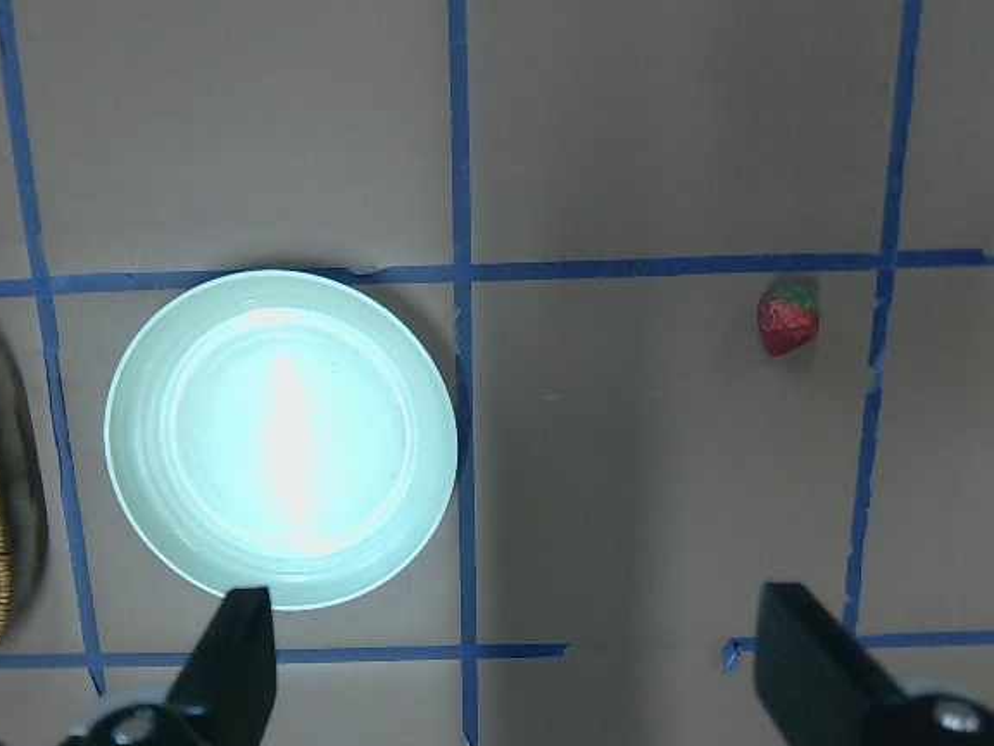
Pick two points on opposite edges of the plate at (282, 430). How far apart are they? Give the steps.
Real size ≈ 19.6 cm
Edges: (107, 400), (452, 476)
Size in the image = √((452 - 107)² + (476 - 400)²) = 353 px
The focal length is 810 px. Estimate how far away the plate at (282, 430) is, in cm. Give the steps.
Distance from the camera = focal length · real size / size in the image = 810 · 19.6 / 353 = 45.0 cm
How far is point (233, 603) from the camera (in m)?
0.138
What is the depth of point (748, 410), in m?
0.471
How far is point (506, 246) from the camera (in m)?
0.450
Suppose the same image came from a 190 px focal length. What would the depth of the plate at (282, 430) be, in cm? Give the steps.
Distance from the camera = focal length · real size / size in the image = 190 · 19.6 / 353 = 10.5 cm
